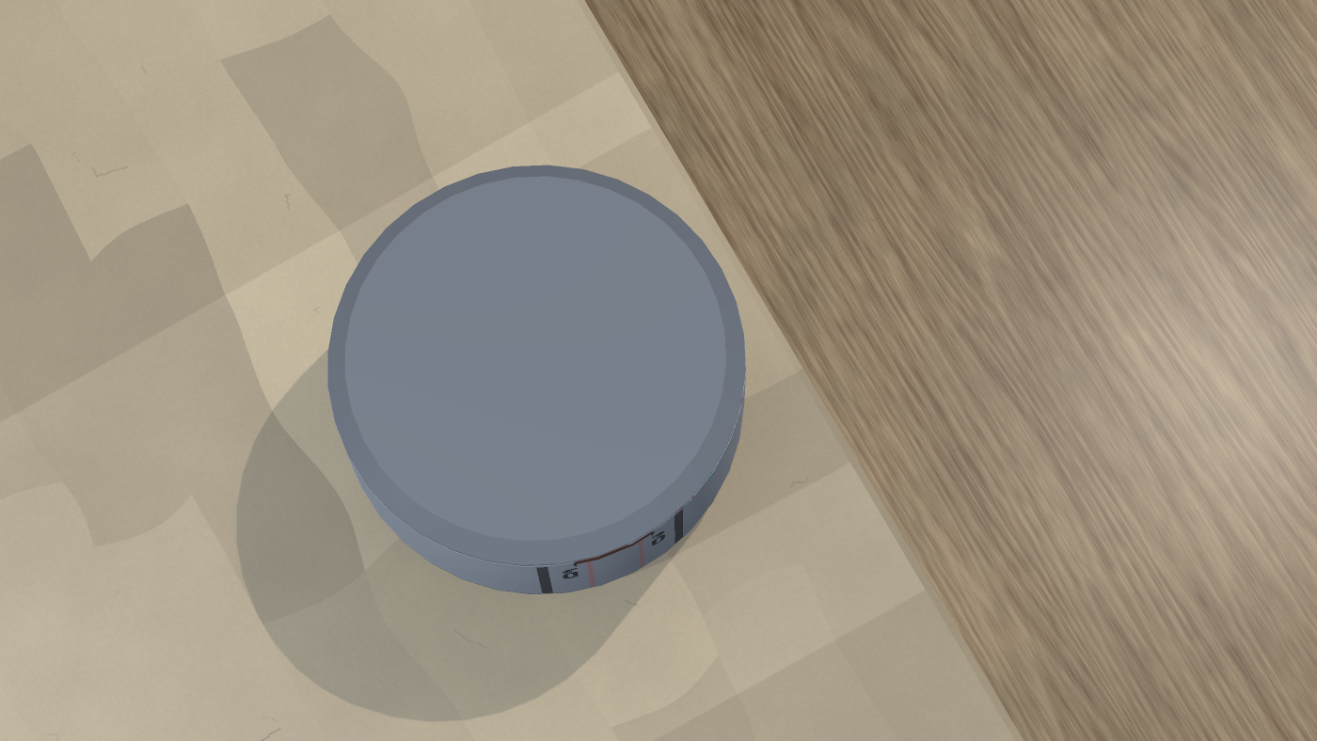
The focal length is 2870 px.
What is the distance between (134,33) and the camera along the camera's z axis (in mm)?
638

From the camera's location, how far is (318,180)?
2.058 ft

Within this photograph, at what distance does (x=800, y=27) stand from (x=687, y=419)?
989mm

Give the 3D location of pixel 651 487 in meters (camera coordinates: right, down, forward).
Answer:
(-0.001, 0.023, 0.570)

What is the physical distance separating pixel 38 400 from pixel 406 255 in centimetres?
9.1

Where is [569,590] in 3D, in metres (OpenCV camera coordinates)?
(-0.018, 0.045, 0.593)

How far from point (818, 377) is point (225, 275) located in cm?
88.2

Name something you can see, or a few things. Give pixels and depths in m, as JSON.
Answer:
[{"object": "can", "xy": [538, 378], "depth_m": 0.577}]

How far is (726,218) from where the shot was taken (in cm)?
151.0

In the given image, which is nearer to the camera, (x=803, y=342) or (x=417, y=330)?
(x=417, y=330)

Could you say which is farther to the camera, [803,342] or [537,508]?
[803,342]

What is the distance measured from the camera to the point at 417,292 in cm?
58.2

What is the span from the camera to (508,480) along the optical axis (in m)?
0.571

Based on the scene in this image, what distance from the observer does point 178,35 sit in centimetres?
63.8

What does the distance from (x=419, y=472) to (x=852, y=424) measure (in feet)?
3.010

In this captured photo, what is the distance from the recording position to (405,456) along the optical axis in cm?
57.2

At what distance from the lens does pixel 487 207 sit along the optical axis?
58.8cm

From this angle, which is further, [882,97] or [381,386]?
[882,97]
